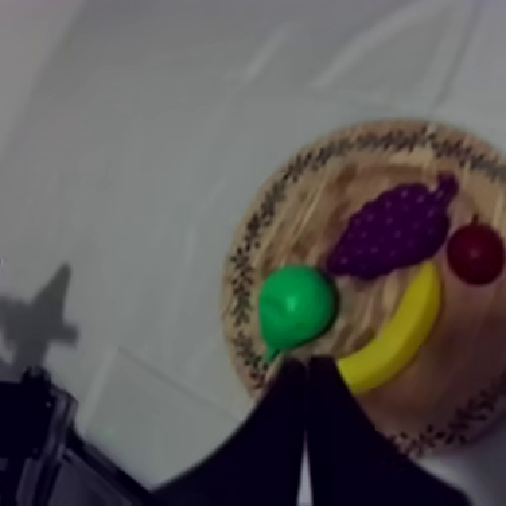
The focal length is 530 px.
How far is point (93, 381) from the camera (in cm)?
56.3
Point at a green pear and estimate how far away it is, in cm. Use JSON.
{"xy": [296, 308], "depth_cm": 42.9}
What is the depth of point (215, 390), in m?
0.495
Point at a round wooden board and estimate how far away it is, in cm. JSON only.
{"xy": [505, 392], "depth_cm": 38.1}
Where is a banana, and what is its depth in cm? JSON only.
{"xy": [393, 337], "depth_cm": 40.2}
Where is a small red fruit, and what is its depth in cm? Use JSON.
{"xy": [478, 252], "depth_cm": 38.9}
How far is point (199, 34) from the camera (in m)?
0.655
